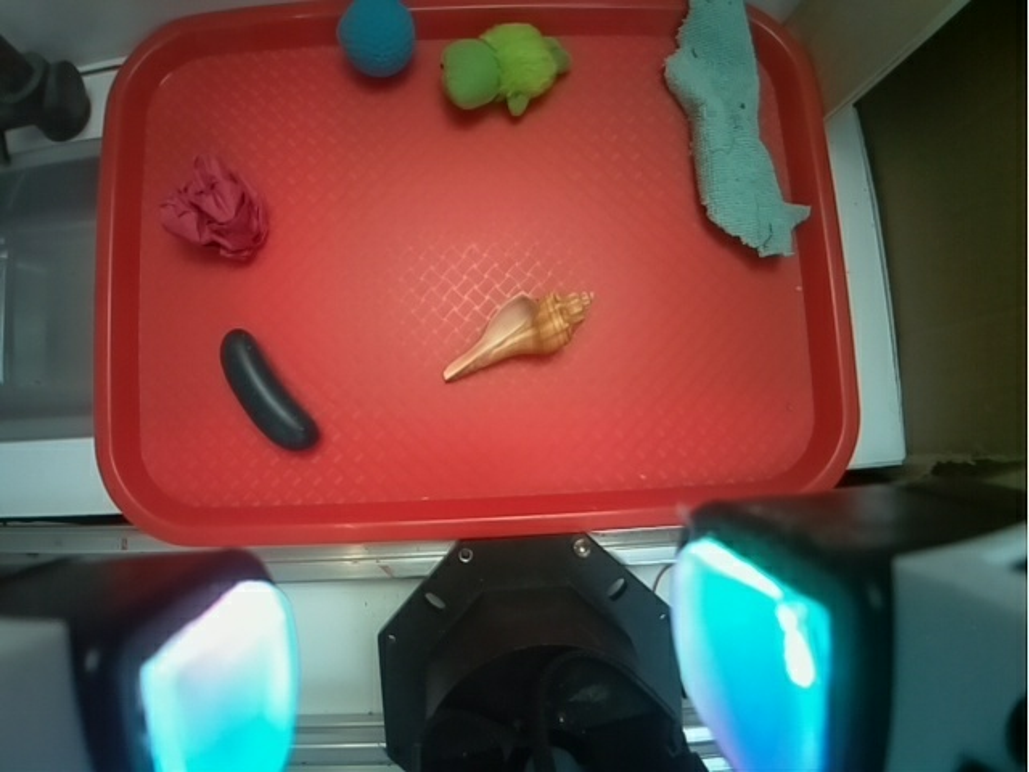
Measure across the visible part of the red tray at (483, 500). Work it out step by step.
True size: about 40.5 cm
Edges: (98, 279), (839, 255)
Size in the image = sqrt((839 - 98)^2 + (279 - 255)^2) = 741 px
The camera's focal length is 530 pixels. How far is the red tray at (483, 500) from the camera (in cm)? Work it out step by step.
Distance from the camera = focal length * true size / size in the image = 530 * 40.5 / 741 = 29.0 cm
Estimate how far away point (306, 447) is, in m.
0.270
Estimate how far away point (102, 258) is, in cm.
27.3
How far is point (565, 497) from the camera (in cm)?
28.2
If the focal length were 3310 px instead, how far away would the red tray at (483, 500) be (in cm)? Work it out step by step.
Distance from the camera = focal length * true size / size in the image = 3310 * 40.5 / 741 = 180.9 cm
